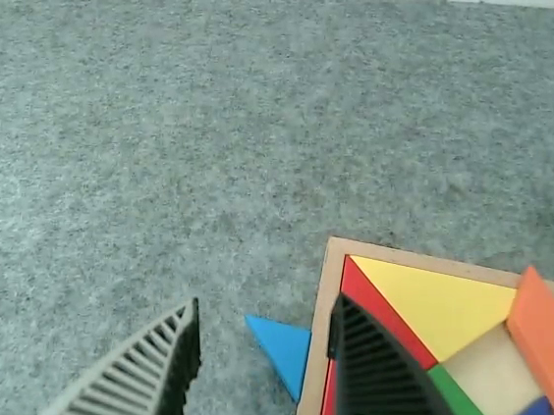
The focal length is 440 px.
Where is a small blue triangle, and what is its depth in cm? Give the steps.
Pixel: (283, 342)
Opposite edges: (270, 359), (310, 335)
Size in pixels = √((310 − 270)² + (359 − 335)²) = 47 px
True size ≈ 2.3 cm
Distance from the camera = focal length × true size / size in pixels = 440 × 2.3 / 47 = 21.5 cm
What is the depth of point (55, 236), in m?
0.26
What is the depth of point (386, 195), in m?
0.27
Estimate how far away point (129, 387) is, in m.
0.09
